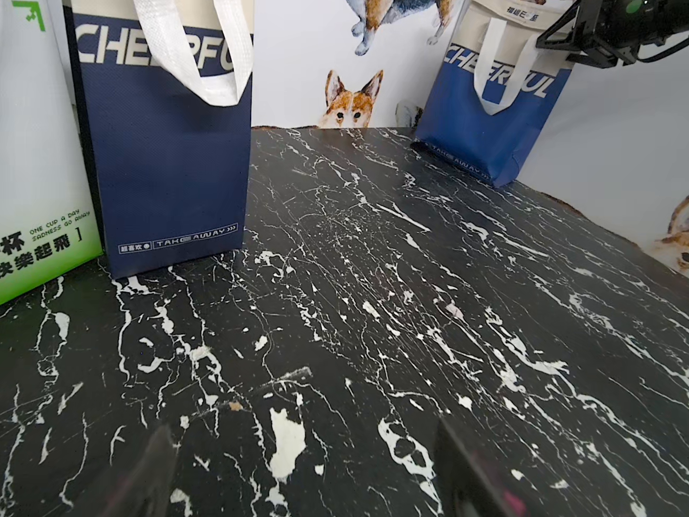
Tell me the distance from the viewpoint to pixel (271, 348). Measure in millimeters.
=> about 278 millimeters
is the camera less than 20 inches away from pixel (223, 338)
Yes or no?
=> yes
